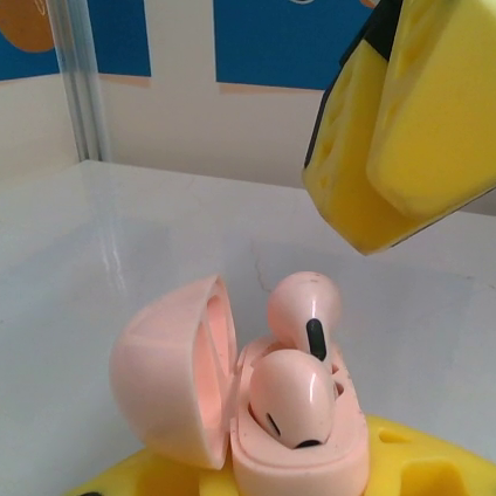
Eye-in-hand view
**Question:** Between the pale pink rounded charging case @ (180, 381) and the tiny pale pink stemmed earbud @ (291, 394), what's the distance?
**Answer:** Roughly 1.6 centimetres

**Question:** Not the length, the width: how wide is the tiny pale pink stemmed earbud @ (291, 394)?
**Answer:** Roughly 1.3 centimetres

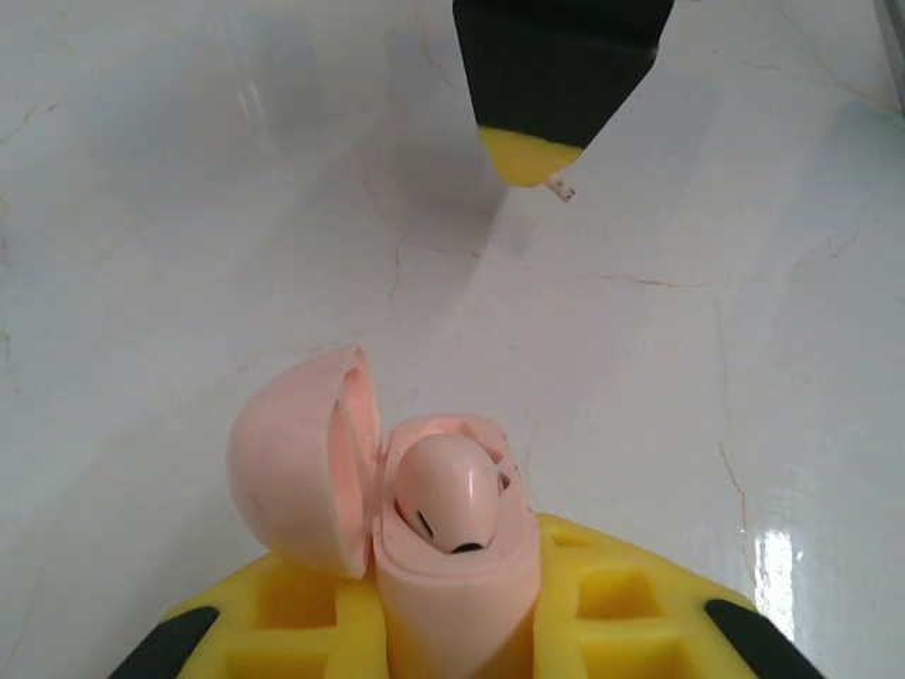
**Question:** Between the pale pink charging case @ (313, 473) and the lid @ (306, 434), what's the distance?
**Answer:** Roughly 0.5 centimetres

